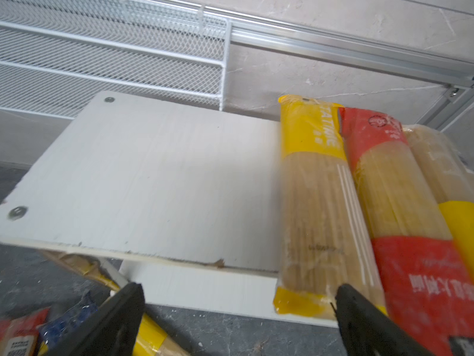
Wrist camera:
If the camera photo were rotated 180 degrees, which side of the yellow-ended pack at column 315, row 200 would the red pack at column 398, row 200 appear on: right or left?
left
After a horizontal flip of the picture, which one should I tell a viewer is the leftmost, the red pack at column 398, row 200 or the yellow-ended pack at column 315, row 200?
the red pack
